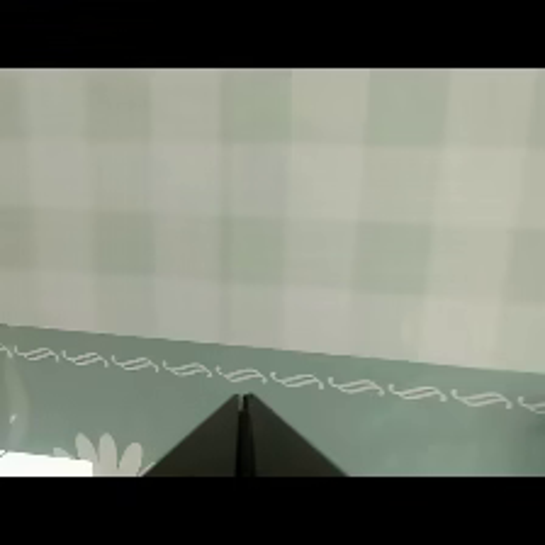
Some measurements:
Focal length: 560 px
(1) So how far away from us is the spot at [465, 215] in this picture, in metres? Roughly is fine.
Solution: 0.32 metres
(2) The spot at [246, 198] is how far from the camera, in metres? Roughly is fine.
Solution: 0.34 metres
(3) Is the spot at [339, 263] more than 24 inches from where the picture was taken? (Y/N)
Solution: N
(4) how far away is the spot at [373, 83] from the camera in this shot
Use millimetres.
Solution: 307 millimetres
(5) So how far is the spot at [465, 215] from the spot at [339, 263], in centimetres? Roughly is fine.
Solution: 8 centimetres
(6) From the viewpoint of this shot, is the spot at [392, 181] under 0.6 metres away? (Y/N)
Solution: Y
